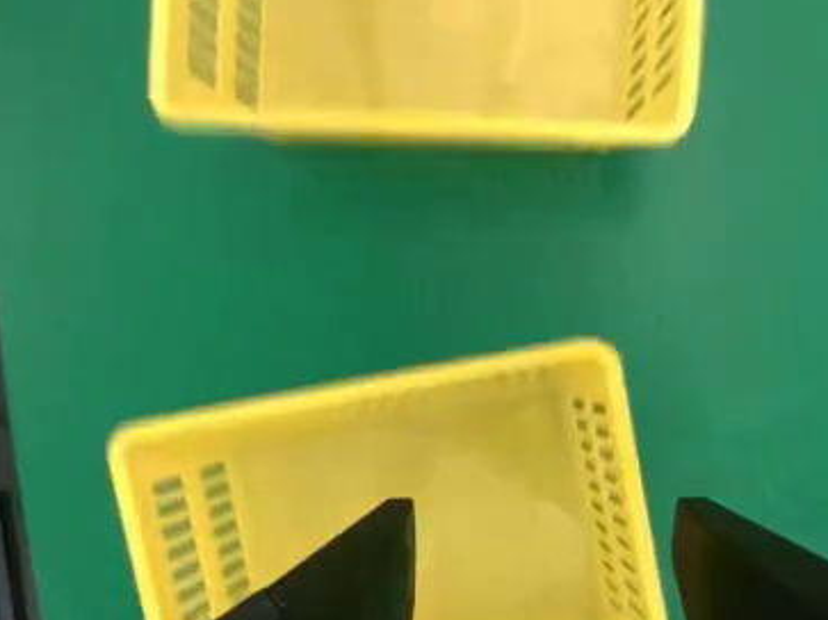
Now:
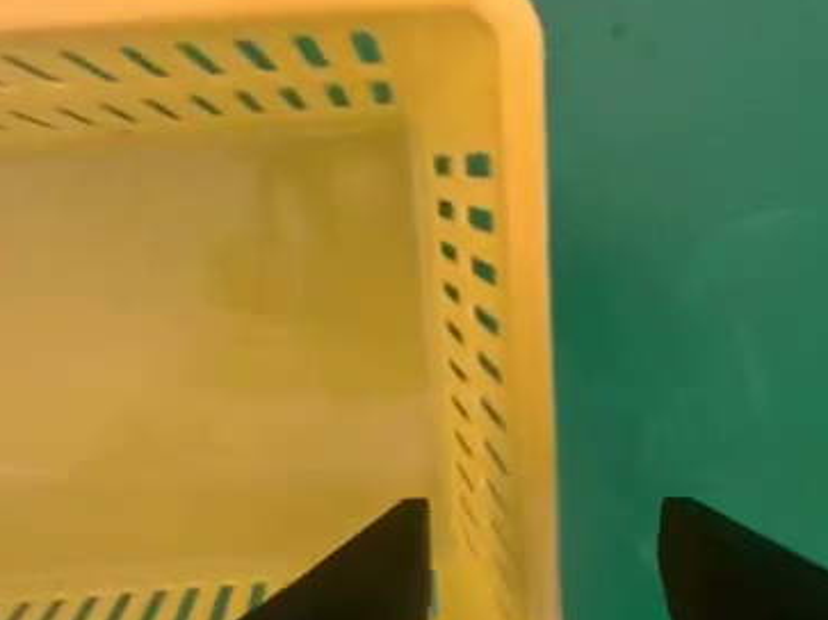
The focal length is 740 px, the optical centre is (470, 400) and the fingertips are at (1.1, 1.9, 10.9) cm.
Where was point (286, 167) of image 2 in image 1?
[490, 413]
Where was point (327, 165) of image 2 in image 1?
[515, 408]
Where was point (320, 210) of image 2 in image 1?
[513, 431]
